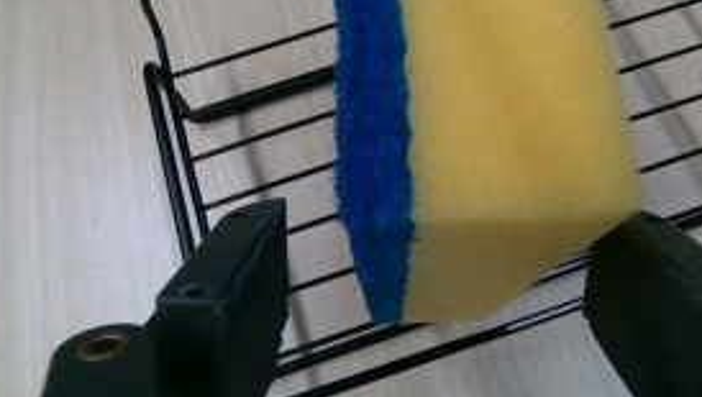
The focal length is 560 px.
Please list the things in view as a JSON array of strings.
["yellow and blue sponge", "black wire rack", "black gripper fingers", "light wood-grain surface"]
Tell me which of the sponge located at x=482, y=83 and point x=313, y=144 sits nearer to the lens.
the sponge located at x=482, y=83
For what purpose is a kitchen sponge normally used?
It is normally used for washing dishes and cleaning surfaces.
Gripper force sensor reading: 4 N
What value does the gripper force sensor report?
It reports 4 N.
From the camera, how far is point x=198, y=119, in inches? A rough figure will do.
9 inches
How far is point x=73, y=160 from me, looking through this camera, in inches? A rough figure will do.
9 inches
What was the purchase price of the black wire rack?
The photo cannot show that.
